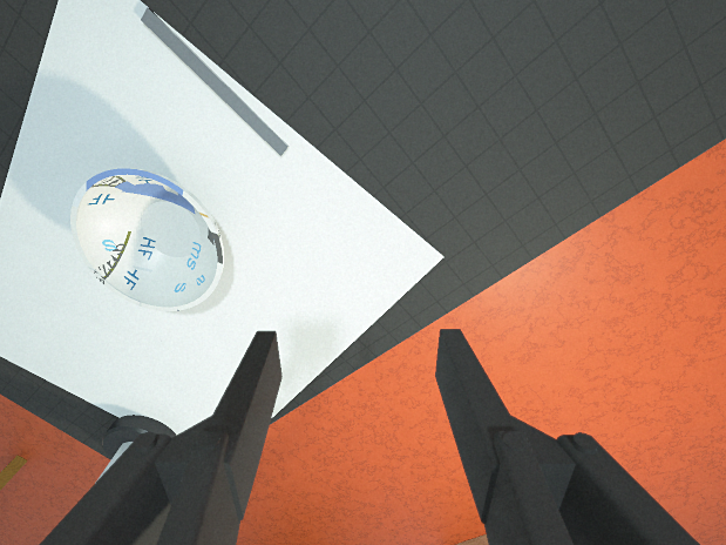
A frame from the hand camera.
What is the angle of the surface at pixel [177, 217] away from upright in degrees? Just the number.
90

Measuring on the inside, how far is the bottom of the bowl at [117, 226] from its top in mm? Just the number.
37

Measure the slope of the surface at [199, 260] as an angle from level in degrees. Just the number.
40

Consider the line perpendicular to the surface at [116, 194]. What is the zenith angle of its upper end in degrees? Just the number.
49

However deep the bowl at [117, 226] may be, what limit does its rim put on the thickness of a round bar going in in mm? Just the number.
109

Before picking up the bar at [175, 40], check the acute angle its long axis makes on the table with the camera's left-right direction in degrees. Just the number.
46

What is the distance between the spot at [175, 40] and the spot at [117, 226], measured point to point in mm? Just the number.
148

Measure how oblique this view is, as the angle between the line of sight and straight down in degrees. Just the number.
27

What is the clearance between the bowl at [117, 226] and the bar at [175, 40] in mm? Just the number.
65

